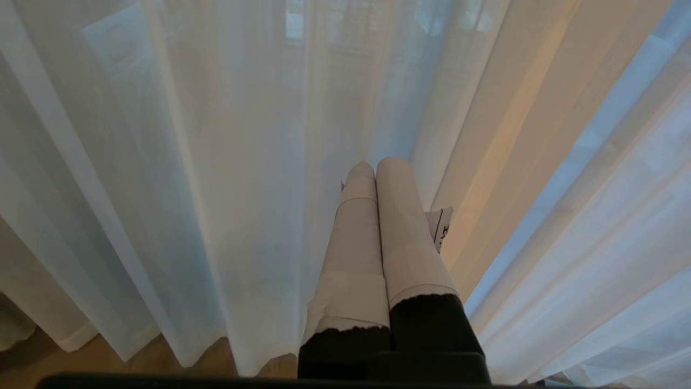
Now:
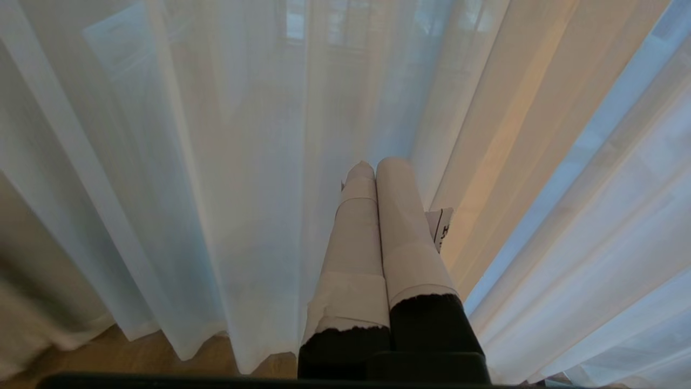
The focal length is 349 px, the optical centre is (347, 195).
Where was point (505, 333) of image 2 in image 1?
[504, 333]
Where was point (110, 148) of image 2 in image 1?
[108, 149]
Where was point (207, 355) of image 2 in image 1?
[205, 357]
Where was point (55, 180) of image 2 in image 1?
[53, 181]
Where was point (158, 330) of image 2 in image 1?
[160, 334]
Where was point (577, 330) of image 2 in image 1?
[577, 330]
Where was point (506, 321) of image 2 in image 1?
[505, 321]
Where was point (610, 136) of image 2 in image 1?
[610, 136]
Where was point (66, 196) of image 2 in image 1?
[63, 197]
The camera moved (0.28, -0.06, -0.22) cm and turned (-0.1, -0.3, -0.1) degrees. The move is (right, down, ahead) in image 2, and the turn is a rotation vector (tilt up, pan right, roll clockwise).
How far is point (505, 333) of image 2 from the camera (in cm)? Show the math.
Same point in image 1: (504, 333)
Lens distortion: small
Corrected for the turn = (504, 333) rotated by (0.1, 0.3, 0.1) degrees = (506, 333)
Shift in x = 506 - 505 = 1 px, too small to triangulate
Estimated depth ≈ 89.8 cm
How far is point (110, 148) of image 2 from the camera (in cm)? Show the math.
Same point in image 1: (108, 149)
Lens distortion: small
Corrected for the turn = (108, 149) rotated by (0.1, 0.3, 0.1) degrees = (111, 148)
Shift in x = 111 - 110 = 1 px, too small to triangulate
Estimated depth ≈ 61.0 cm
